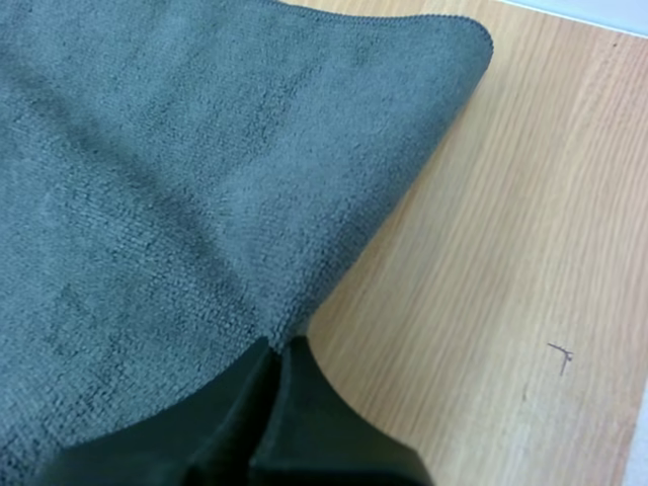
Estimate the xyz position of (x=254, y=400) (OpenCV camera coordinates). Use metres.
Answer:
(-0.015, 0.032, 0.081)

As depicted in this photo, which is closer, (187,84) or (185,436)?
(185,436)

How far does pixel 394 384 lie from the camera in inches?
6.02

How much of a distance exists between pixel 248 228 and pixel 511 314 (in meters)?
0.109

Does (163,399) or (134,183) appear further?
(134,183)

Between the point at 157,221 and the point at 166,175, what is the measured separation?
0.023m

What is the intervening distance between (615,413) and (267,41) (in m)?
0.210

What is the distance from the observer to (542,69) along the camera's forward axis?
17.8cm

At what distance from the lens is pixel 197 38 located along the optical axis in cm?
18.5

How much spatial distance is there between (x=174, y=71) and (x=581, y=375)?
0.215 metres

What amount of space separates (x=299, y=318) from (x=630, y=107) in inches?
6.70

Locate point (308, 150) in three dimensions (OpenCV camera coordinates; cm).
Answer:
(-0.8, -3.9, 15.8)

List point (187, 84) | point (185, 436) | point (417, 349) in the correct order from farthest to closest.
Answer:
point (187, 84) > point (417, 349) > point (185, 436)

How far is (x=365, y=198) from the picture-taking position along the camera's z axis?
14.1 cm

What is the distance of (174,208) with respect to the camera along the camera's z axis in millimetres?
159

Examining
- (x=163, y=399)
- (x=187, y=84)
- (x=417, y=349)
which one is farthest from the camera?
(x=187, y=84)

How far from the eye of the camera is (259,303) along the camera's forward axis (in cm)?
13.5

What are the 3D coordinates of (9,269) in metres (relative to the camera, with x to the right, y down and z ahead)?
(-0.134, 0.010, 0.163)

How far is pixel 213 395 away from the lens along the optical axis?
78 mm

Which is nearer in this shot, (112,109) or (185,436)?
(185,436)

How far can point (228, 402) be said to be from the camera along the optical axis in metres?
0.075

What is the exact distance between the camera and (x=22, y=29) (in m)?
0.199
